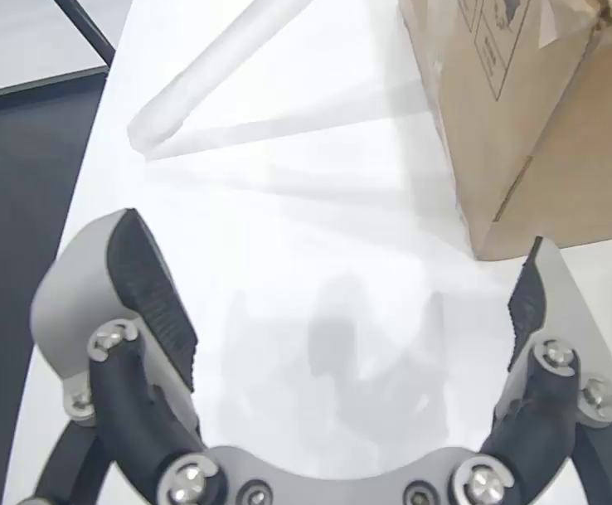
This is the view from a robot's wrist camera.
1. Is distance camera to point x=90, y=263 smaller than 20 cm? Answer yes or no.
Yes
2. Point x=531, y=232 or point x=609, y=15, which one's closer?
Point x=609, y=15
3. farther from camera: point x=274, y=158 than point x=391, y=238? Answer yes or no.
Yes
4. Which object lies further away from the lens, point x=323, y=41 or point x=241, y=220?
Point x=323, y=41
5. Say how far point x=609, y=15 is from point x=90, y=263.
13.2 cm
